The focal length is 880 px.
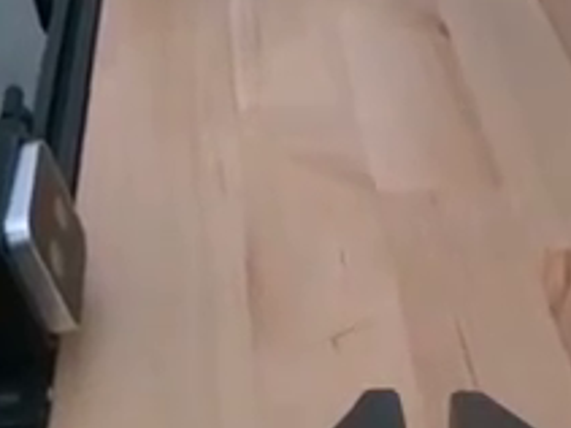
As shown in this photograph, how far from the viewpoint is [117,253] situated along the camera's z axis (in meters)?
0.293

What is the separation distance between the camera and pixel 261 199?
0.309 meters

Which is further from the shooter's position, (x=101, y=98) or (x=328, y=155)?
(x=101, y=98)

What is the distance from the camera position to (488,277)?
0.278m

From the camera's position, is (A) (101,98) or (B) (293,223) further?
(A) (101,98)

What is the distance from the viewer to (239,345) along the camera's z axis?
263 mm

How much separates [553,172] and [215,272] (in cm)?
12.8

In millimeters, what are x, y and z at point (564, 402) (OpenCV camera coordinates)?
(80, 54, 242)

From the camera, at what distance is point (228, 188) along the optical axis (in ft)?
1.033

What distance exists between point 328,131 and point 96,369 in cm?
13.1

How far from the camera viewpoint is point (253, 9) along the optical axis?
1.317 feet

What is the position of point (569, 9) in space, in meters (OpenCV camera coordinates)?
(0.129, -0.092, 0.395)

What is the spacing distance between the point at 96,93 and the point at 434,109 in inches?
5.27

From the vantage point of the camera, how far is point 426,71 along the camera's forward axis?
36.3cm

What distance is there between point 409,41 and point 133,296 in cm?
17.3

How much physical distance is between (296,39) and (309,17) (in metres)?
0.018

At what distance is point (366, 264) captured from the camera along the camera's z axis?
0.933ft

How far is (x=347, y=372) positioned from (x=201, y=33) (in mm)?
190

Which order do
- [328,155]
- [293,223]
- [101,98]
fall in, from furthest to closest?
[101,98] > [328,155] > [293,223]

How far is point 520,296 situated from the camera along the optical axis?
27.2cm

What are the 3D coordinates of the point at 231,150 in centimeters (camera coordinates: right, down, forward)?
(-1.9, -2.3, 33.0)

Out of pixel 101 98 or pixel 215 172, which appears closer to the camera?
pixel 215 172

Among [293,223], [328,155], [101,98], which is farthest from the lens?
[101,98]
